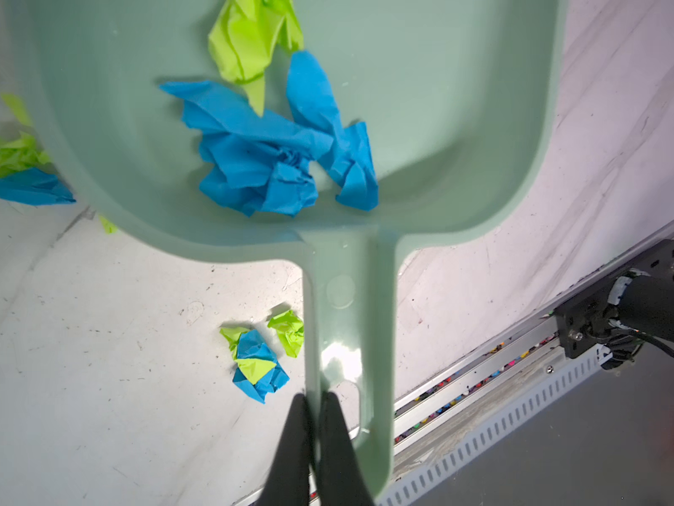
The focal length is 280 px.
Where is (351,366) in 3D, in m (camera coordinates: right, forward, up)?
(0.004, 0.092, -0.034)

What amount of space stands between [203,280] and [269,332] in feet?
0.228

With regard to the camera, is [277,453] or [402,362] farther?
[402,362]

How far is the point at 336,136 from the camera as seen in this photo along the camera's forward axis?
8.7 cm

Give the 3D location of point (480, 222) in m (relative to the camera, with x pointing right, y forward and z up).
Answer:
(0.044, 0.092, 0.009)

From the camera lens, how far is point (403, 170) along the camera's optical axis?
112 mm

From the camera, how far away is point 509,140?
0.104m

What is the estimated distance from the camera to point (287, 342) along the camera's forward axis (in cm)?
24.0

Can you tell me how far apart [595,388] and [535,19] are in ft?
1.623

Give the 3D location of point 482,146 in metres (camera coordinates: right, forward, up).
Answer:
(0.054, 0.110, 0.037)

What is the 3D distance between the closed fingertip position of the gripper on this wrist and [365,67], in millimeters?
111

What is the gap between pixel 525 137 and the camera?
0.327 ft

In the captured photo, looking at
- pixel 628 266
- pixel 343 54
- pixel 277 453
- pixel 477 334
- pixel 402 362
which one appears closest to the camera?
pixel 277 453

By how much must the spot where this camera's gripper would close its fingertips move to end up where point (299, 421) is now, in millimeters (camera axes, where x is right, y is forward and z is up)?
(-3, -15, 6)

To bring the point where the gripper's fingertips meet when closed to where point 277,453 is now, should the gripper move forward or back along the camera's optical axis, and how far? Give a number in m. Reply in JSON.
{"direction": "back", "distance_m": 0.024}

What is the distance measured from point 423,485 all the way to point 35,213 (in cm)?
44.3

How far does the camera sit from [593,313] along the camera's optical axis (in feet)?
1.205

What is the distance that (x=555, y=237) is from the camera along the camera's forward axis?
339mm

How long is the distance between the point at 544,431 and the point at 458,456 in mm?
136

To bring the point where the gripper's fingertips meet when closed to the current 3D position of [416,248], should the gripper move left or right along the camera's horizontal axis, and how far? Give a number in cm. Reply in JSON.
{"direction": "right", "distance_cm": 3.0}

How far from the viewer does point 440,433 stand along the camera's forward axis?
33.8 centimetres

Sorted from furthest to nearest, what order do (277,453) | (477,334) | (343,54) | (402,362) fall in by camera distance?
(477,334)
(402,362)
(343,54)
(277,453)

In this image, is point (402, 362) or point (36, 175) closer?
point (36, 175)

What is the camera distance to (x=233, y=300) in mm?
228

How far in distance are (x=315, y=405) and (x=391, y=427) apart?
0.085ft

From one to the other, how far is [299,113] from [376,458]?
0.105 m
